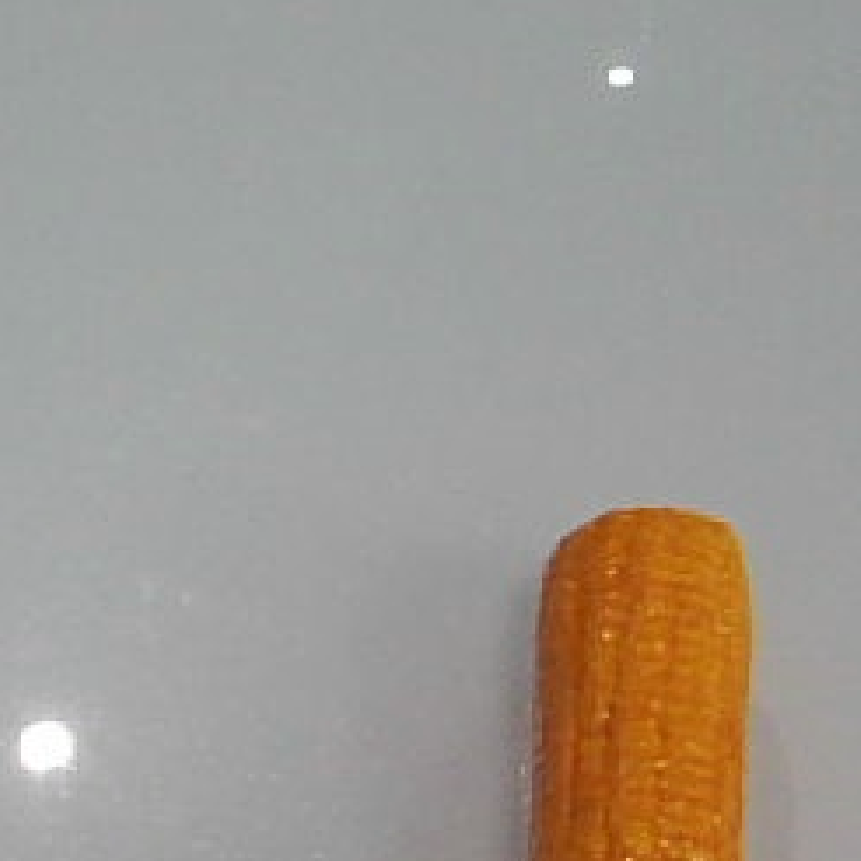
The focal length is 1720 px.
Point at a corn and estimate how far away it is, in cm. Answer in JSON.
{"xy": [645, 607], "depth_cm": 35.0}
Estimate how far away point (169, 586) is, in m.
0.42
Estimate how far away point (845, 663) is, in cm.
39.0
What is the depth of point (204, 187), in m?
0.50
